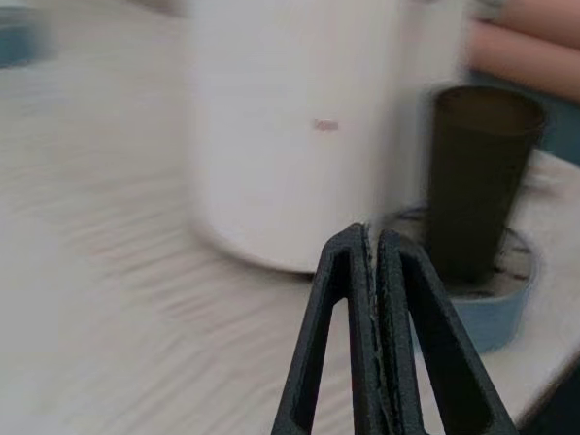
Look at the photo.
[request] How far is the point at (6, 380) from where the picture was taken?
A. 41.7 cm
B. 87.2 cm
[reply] A
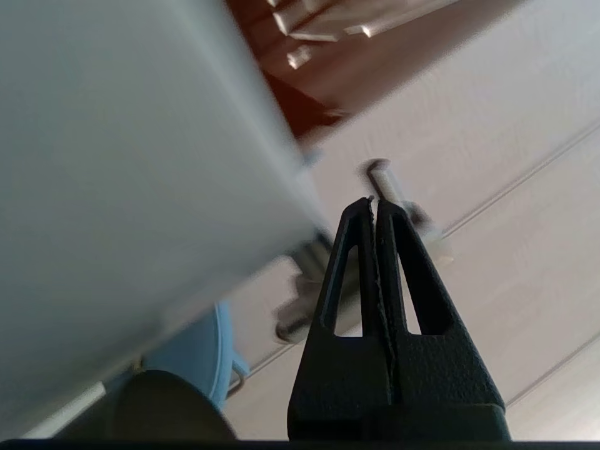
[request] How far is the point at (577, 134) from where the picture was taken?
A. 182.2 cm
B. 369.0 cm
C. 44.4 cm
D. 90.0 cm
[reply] D
